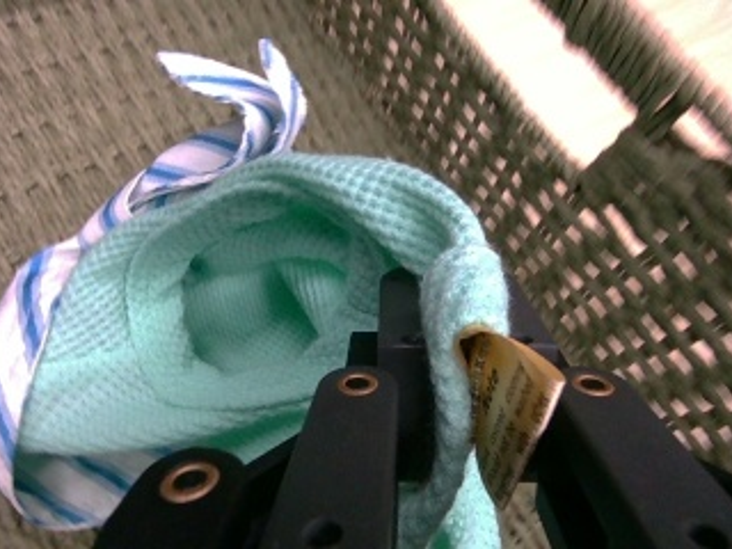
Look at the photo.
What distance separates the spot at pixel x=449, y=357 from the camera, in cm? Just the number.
7.9
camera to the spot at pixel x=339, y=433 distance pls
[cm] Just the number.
6.2
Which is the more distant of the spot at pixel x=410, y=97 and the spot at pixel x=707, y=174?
spot at pixel x=410, y=97
